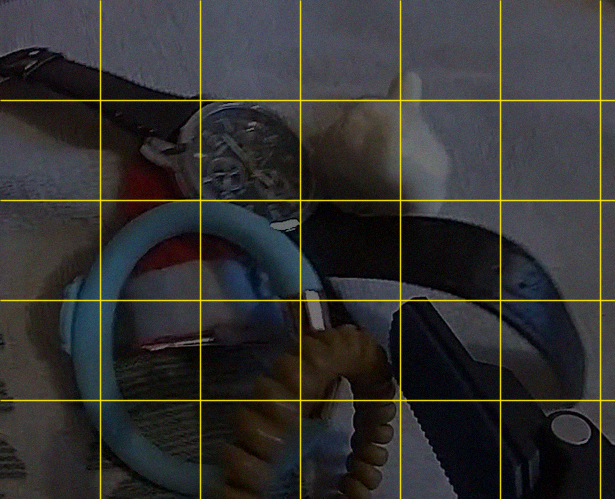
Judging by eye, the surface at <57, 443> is 0.122 m from the camera.
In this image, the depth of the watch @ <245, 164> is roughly 0.141 m.
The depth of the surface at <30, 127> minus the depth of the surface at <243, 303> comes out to 0.025 m.
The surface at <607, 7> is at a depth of 0.210 m.
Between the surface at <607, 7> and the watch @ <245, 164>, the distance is 0.175 m.
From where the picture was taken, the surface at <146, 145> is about 0.137 m away.
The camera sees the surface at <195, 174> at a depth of 0.134 m.
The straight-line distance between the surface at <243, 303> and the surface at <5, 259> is 0.064 m.
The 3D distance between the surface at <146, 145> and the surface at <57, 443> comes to 0.074 m.
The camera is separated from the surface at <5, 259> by 0.138 m.
